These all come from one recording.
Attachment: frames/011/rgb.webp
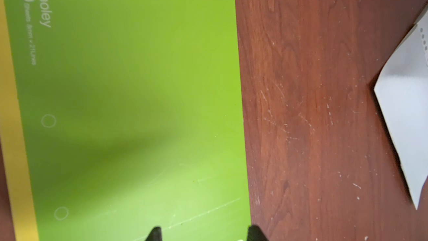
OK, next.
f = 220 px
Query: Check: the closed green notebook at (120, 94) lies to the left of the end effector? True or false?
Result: True.
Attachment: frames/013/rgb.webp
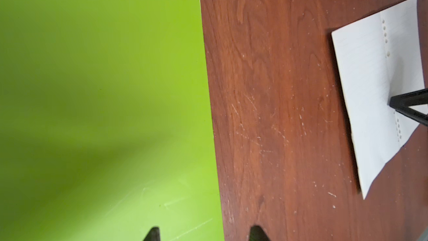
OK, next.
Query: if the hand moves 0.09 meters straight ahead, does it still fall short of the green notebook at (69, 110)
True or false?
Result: False.
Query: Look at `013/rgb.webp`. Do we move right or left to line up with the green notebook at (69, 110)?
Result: Left.
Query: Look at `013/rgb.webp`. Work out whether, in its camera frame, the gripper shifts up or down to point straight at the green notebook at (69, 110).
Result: Up.
